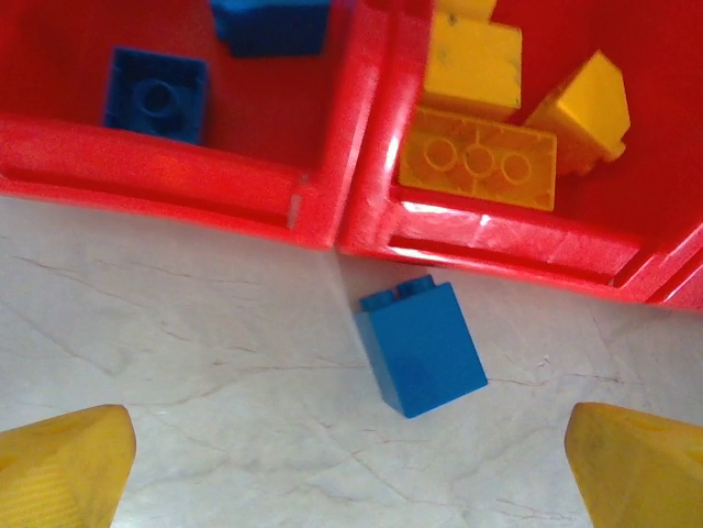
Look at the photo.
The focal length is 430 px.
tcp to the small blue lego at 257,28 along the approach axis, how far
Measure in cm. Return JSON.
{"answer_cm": 11.6}
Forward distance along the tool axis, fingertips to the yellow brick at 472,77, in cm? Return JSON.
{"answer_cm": 10.1}
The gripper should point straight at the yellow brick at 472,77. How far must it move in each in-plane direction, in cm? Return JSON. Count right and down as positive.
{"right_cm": 4.6, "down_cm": -6.5}
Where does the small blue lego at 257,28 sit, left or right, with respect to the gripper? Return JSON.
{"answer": "left"}
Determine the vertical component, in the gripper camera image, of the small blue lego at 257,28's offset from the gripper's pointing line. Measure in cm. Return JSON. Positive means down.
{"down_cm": -8.2}
